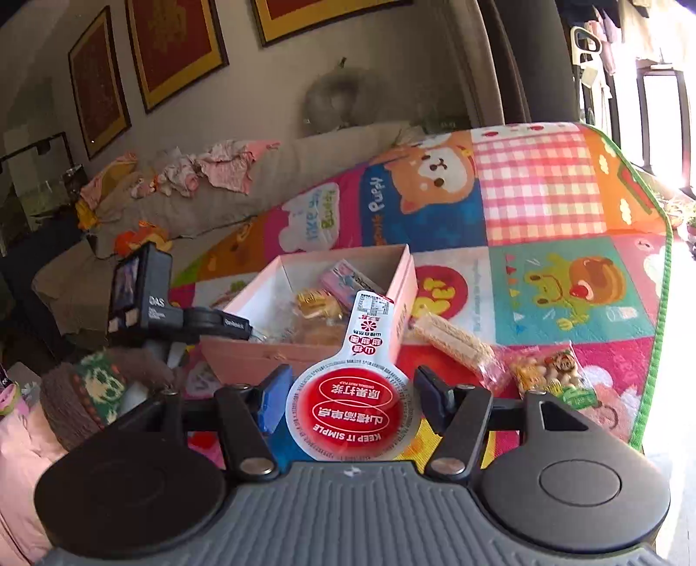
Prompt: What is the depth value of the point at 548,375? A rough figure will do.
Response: The depth is 24 cm.

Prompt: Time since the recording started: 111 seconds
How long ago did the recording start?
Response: The recording started 111 seconds ago.

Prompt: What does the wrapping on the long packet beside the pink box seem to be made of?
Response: Clear plastic

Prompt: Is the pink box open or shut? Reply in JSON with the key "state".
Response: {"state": "open"}

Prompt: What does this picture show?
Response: A black gripper holds a round red and white labelled item in a living room, in front of a bright patchwork mat with cartoon animals, a pink box and some packaged snacks.

